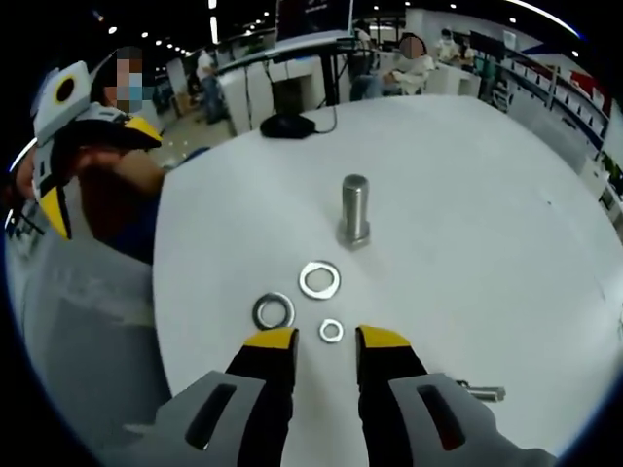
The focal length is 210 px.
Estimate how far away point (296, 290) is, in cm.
16.9
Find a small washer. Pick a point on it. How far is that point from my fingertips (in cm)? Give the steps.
Where the fingertips would meet: at (325, 331), depth ≈ 12.5 cm
Small washer: at (331, 332), depth ≈ 14.5 cm
Forward = object depth - fingertip depth = 14.5 - 12.5 = 2.0 cm
Right of the fingertips ≈ 0.5 cm
Down from the fingertips ≈ 1.0 cm
Distance = sqrt(forward^2 + right^2 + down^2) = sqrt(2.0^2 + 0.5^2 + 1.0^2) = 2.3 cm
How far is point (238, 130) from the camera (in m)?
1.86
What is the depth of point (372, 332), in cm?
9.2
